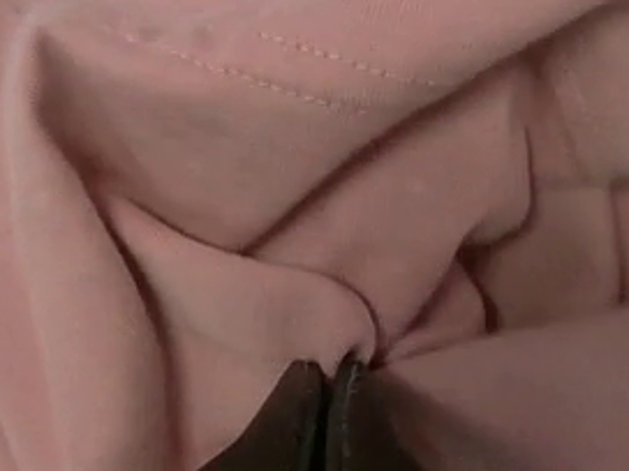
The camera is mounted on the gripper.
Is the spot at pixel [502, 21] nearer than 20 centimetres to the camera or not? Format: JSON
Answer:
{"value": true}
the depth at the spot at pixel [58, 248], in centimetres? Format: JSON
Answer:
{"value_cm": 14}
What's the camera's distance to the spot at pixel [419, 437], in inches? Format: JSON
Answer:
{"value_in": 6}
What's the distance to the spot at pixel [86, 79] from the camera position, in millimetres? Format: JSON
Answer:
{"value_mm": 134}
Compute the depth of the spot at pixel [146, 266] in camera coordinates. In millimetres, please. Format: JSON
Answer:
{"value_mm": 146}
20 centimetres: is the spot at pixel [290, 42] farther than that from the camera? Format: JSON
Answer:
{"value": false}
